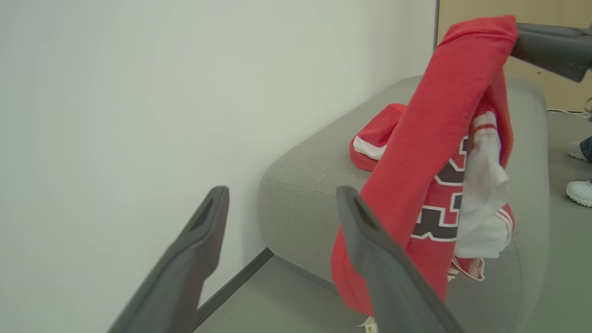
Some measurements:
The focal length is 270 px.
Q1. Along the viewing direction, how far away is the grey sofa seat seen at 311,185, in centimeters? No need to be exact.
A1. Its depth is about 57 cm.

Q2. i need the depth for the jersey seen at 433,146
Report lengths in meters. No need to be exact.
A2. It's about 0.20 m away.

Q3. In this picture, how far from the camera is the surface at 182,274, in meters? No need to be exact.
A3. Looks like 0.06 m.

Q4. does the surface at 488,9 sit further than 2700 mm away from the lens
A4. No

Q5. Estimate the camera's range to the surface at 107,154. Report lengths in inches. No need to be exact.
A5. About 17 in from the camera.

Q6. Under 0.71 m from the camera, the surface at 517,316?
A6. Yes

